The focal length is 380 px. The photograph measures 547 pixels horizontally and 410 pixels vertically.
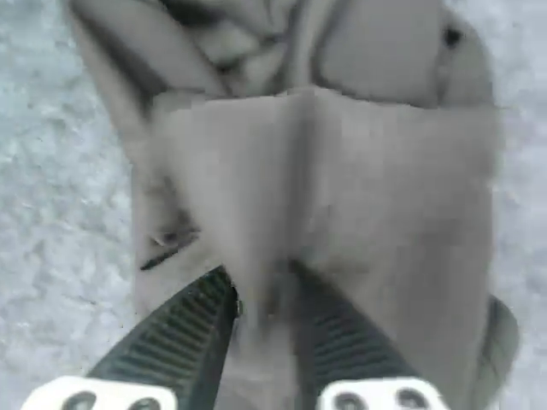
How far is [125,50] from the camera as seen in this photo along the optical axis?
0.129 metres

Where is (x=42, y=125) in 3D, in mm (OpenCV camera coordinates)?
(-93, -31, 150)

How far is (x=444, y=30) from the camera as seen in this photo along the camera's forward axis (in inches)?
5.37

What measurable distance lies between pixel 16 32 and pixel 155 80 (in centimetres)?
5.7

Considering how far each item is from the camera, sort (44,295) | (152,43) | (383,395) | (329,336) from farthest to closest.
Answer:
(44,295) > (152,43) > (329,336) > (383,395)

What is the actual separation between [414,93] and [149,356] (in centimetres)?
12.3

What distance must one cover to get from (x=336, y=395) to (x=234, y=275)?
0.064 metres

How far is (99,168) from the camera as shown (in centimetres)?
15.7

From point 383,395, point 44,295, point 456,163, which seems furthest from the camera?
point 44,295

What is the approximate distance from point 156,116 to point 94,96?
0.033m

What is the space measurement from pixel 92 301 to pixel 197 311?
9.9 cm

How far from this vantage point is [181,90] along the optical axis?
0.133 metres

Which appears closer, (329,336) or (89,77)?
(329,336)

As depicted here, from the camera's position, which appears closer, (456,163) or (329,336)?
(329,336)

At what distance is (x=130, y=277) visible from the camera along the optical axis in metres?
0.173

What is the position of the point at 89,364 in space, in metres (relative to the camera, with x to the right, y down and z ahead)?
(-0.094, 0.077, 0.188)

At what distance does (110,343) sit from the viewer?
18.5 centimetres

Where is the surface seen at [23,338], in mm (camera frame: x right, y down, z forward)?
(-122, 63, 182)

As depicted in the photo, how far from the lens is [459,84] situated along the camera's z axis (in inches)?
5.62

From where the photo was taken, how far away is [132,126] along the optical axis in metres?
0.137

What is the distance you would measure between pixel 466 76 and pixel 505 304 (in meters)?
0.112

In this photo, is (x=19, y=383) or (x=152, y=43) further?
(x=19, y=383)

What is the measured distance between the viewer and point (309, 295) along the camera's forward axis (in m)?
0.112
